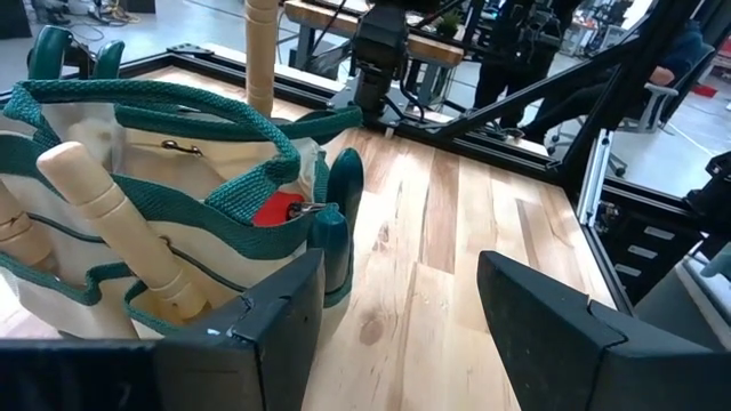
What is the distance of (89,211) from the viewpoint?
128 millimetres

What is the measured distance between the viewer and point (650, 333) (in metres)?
0.06

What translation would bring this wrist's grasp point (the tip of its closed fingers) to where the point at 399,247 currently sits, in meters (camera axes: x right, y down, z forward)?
(0.024, 0.023, 0.294)

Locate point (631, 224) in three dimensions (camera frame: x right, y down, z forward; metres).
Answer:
(0.461, 0.027, 0.640)

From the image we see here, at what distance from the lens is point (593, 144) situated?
58.6 cm

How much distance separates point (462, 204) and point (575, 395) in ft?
1.50

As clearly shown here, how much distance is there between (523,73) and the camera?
1606mm

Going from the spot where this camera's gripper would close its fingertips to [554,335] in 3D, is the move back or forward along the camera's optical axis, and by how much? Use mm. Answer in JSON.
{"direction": "back", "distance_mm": 40}

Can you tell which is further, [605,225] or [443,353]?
[605,225]

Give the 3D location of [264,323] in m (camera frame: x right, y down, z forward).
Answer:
(-0.018, 0.020, 0.065)

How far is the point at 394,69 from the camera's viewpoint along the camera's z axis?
600 millimetres

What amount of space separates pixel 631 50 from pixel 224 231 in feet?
2.01

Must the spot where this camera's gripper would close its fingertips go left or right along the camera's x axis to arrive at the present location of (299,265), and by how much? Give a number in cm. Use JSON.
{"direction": "left", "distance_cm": 2.7}

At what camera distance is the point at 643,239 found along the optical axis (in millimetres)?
646

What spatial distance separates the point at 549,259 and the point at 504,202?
119mm

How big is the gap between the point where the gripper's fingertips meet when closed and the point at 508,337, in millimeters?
34

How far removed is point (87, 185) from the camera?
123 millimetres

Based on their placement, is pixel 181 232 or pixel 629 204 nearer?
pixel 181 232

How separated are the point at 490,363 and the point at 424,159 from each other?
0.36 meters

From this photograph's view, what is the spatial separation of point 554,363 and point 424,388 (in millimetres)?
229

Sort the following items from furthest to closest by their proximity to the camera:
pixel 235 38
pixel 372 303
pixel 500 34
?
pixel 235 38 > pixel 500 34 > pixel 372 303

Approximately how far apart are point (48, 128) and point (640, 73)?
2.182ft

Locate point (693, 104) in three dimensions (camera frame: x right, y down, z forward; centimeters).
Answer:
(353.2, -112.8, 395.4)

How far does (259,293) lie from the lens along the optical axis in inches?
3.00

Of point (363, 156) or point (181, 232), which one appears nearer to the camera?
point (181, 232)

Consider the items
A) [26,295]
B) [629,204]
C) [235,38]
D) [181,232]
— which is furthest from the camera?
[235,38]

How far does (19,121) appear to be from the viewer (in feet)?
0.47
